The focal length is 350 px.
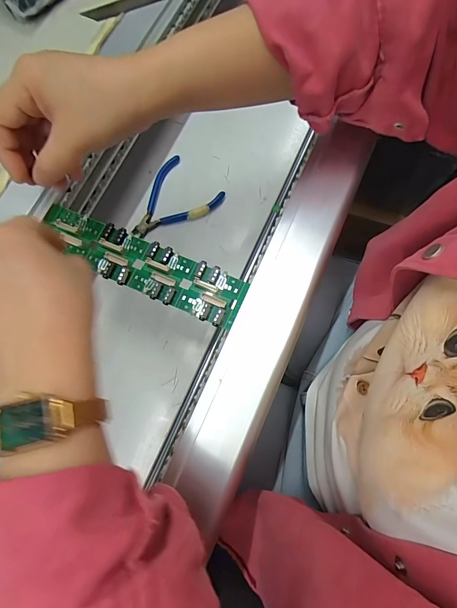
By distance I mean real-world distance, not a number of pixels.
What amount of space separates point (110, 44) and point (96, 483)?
1.264ft

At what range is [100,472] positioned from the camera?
0.485ft

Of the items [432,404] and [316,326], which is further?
[316,326]

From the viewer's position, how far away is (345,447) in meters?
0.29

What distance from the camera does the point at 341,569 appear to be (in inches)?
7.16

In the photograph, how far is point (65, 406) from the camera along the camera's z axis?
145 millimetres

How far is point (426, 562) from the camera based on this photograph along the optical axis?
169mm

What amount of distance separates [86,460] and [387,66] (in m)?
0.28

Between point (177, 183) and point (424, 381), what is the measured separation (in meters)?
0.36

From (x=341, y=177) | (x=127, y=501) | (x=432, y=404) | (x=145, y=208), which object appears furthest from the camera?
(x=145, y=208)

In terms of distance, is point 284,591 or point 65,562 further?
point 284,591

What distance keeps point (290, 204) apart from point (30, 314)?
0.22 m

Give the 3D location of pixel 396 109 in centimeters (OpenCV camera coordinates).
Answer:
(11.8, -13.6, 24.8)

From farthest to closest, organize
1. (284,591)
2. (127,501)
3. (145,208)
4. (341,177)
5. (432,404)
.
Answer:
(145,208) → (341,177) → (284,591) → (432,404) → (127,501)

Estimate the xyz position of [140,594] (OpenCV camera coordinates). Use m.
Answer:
(-0.032, 0.107, 0.131)

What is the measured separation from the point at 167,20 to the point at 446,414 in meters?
0.42

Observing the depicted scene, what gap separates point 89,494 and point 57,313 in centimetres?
7.7

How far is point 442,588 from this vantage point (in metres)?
0.16

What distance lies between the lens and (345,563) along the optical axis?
0.611 feet

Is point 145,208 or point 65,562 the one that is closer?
point 65,562

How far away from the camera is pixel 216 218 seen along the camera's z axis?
0.42 m

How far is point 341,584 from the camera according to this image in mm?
172

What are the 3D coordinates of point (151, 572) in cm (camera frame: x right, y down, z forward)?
(-3.0, 10.4, 13.7)
